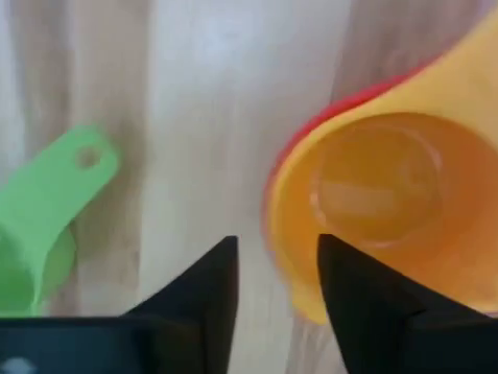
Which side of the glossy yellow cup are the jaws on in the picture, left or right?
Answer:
left
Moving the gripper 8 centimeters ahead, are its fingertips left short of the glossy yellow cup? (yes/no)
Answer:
no
